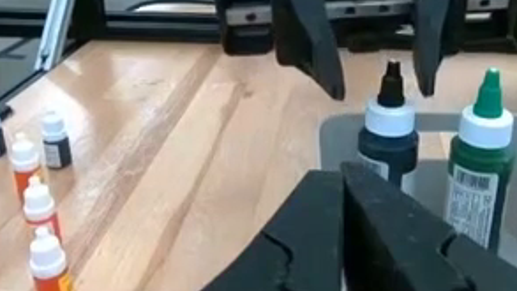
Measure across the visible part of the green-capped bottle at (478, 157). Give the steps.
Real size ≈ 3.3 cm
Edges: (450, 152), (512, 163)
Size in the image = √((512 − 450)² + (163 − 152)²) = 63 px
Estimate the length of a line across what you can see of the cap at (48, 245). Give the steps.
Real size ≈ 2.6 cm
Edges: (48, 228), (48, 277)
Size in the image = 277 − 228 = 49 px
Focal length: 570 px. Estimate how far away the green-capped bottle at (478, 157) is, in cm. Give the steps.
Distance = focal length × real size / size in the image = 570 × 3.3 / 63 = 29.9 cm
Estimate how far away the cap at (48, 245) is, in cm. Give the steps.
Distance = focal length × real size / size in the image = 570 × 2.6 / 49 = 30.2 cm
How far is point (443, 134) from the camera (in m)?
0.368
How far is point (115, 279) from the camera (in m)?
0.336
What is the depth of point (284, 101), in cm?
56.7
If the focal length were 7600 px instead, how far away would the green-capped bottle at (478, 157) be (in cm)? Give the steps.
Distance = focal length × real size / size in the image = 7600 × 3.3 / 63 = 398.1 cm
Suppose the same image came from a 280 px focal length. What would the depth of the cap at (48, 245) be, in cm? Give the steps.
Distance = focal length × real size / size in the image = 280 × 2.6 / 49 = 14.9 cm
